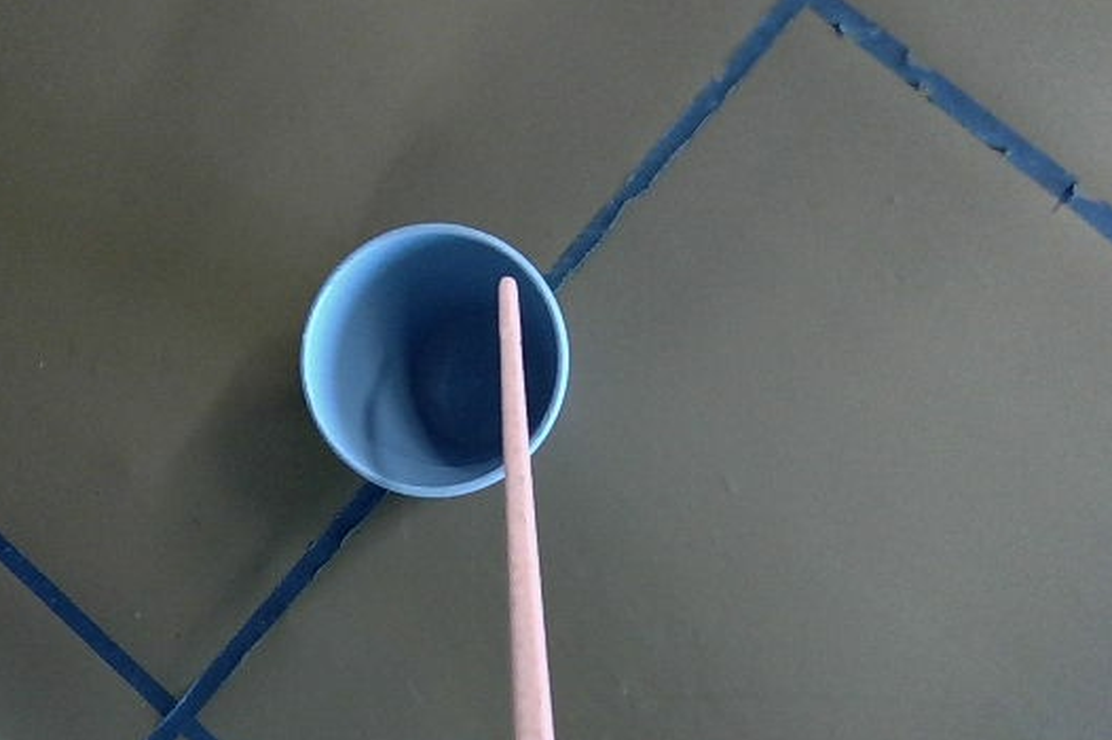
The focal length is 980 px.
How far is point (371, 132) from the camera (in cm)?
41.0
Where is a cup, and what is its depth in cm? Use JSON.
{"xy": [400, 371], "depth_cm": 38.6}
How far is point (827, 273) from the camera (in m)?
0.38
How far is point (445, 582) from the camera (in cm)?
41.1
